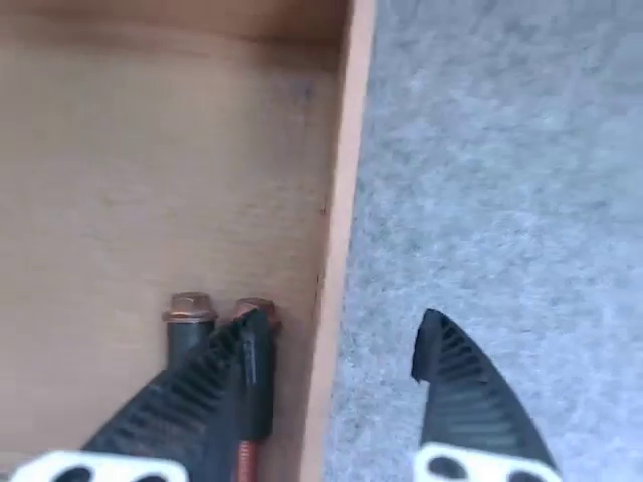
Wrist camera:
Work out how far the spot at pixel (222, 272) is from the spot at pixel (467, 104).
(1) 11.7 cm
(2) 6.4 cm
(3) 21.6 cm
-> 1
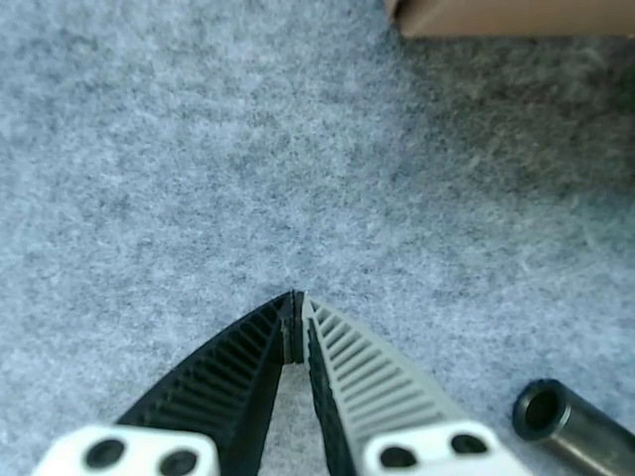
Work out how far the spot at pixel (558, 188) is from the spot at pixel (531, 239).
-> 1.2 cm
